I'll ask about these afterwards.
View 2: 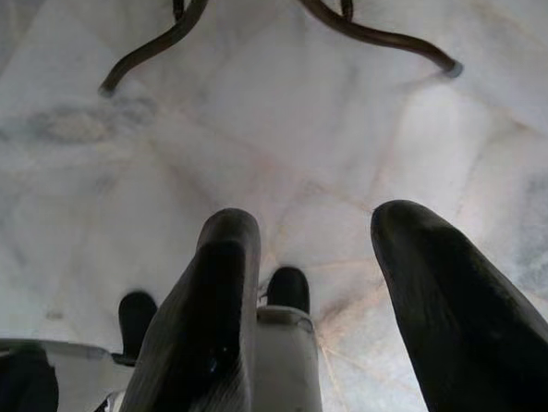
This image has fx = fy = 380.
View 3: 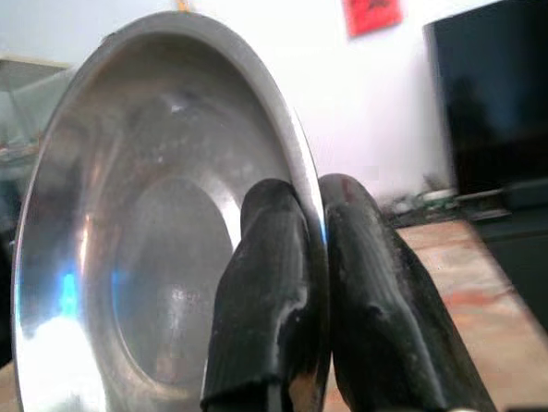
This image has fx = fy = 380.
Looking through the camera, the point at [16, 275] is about 19 cm away.
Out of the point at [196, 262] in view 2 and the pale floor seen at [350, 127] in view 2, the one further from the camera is the pale floor seen at [350, 127] in view 2.
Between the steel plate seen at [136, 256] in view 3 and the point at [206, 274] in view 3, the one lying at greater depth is the steel plate seen at [136, 256] in view 3.
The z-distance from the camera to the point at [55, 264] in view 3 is 19 cm.
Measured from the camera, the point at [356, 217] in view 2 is 64 cm away.
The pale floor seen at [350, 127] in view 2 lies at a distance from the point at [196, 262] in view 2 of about 62 cm.
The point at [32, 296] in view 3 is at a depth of 19 cm.
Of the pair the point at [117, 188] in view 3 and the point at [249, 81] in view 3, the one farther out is the point at [117, 188] in view 3.
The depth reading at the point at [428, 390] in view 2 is 7 cm.
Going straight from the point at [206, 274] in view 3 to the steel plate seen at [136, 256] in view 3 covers 6 cm.
